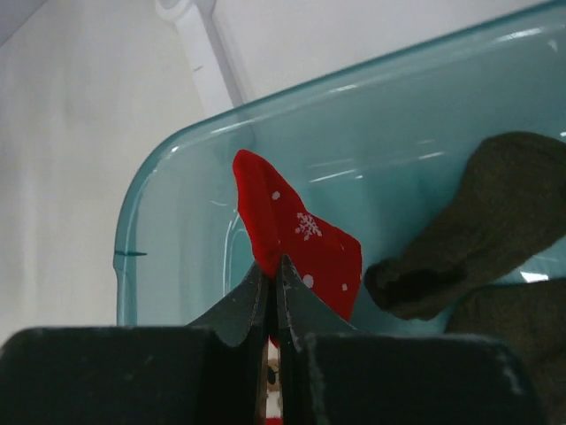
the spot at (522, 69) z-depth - 7.2 inches
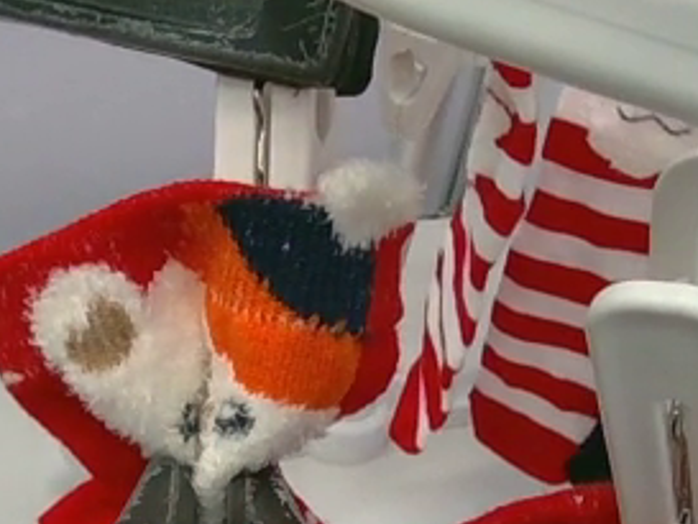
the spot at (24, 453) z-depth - 22.5 inches
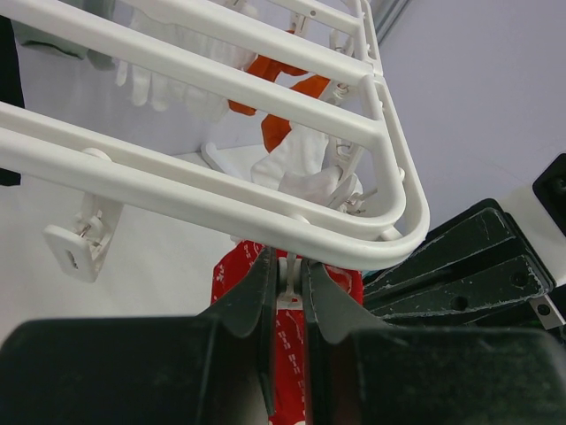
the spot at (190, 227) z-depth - 24.4 inches
